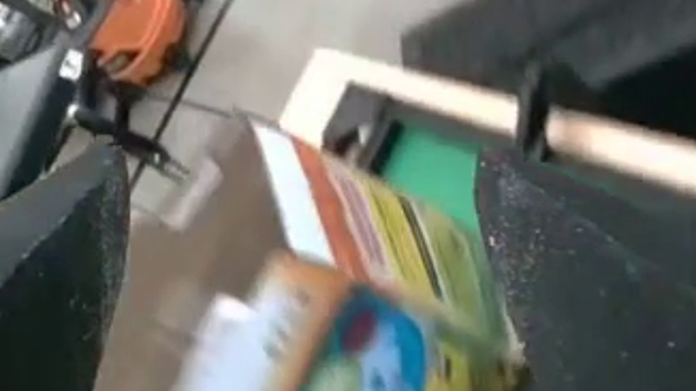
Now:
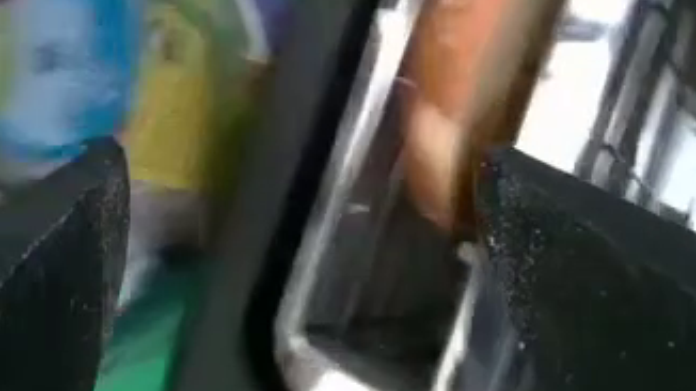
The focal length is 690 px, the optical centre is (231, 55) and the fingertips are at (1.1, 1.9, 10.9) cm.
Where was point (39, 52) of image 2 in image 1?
[373, 382]
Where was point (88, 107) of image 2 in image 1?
out of view
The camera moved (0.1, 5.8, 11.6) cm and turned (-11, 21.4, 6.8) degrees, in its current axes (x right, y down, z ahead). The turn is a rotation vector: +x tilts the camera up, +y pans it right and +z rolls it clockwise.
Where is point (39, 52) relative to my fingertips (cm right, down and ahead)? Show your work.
Same point in image 1: (373, 382)
Lens distortion: small
With the camera's turn undone = (373, 382) rotated by (11, -21.4, -6.8) degrees = (139, 225)
Disparity in y = 225 - 52 = 173 px
Pixels from centre = 225 - 55 = 170 px
Depth = (focal length * move down - pixels from centre * move ahead) / disparity = (690 * 5.8 - 170 * 11.6) / 173 = (4002 - 1972) / 173 = 2030 / 173 = 11.7 cm
Right of the camera = (x - centre x) * depth / focal length = (39 - 231) * 11.7 / 690 = -3.3 cm
Down from the camera = (y - centre y) * depth / focal length = (52 - 55) * 11.7 / 690 = -0.1 cm
Offset = (right, down, depth) - fingertips = (-3.3, -0.1, 11.7) - (1.1, 1.9, 10.9) = (-4.4, -2.0, 0.8) cm
Would closing now pinch that exact spot? maybe
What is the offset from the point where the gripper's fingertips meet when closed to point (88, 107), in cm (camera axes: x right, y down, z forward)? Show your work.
Same point in image 1: out of view, so can't triangulate
Depth: about 13.4 cm
Right of the camera = (x - centre x) * depth / focal length = (88 - 231) * 13.4 / 690 = -2.8 cm
Down from the camera = (y - centre y) * depth / focal length = (107 - 55) * 13.4 / 690 = 1.0 cm
Offset = (right, down, depth) - fingertips = (-2.8, 1.0, 13.4) - (1.1, 1.9, 10.9) = (-3.9, -0.9, 2.5) cm
Would closing now pinch that exact spot? no
